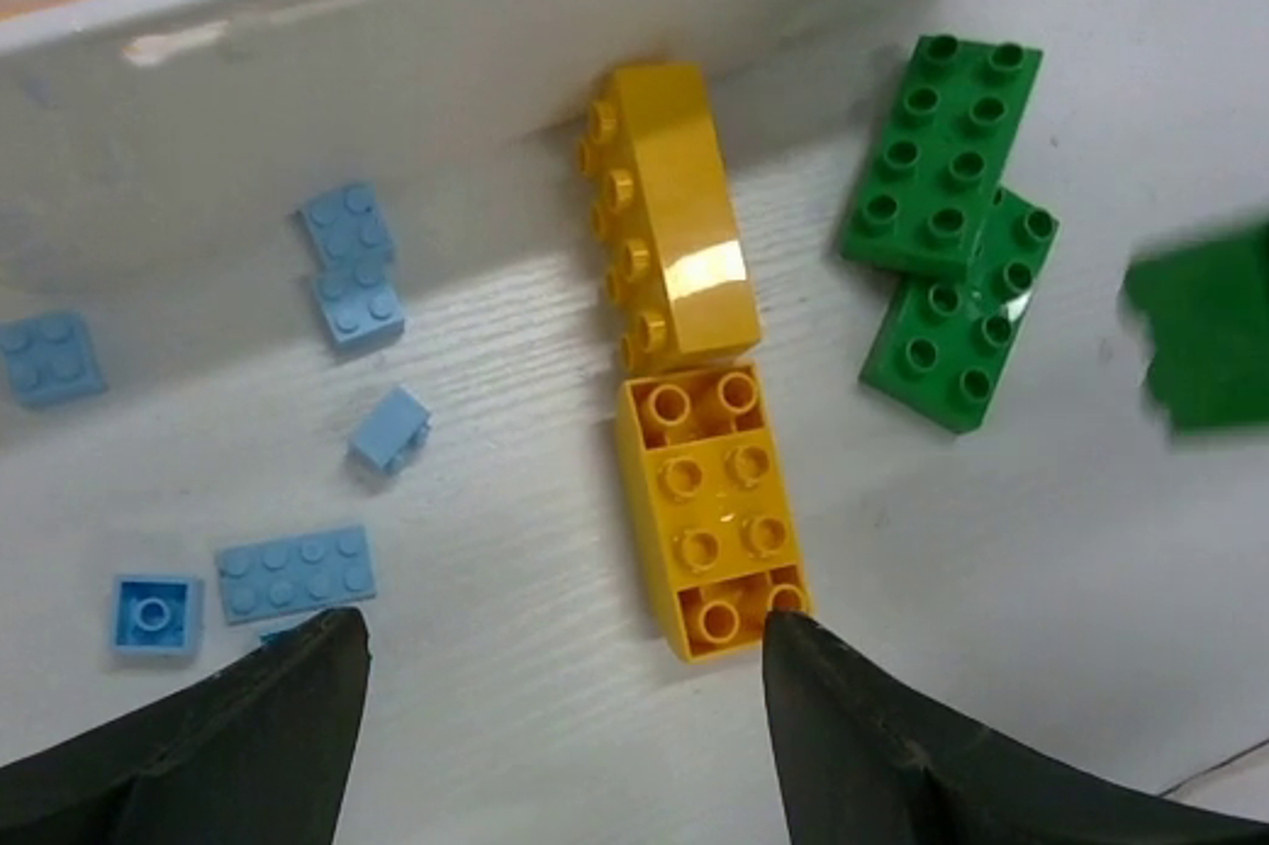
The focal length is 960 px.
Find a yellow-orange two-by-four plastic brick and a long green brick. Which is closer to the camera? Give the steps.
Yellow-orange two-by-four plastic brick: at (697, 451), depth ~ 21.0 cm
Long green brick: at (936, 166), depth ~ 23.4 cm
Compare the depths: 21.0 < 23.4
Answer: yellow-orange two-by-four plastic brick
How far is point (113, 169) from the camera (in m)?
0.161
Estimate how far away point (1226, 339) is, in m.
0.142
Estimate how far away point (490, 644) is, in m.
0.215
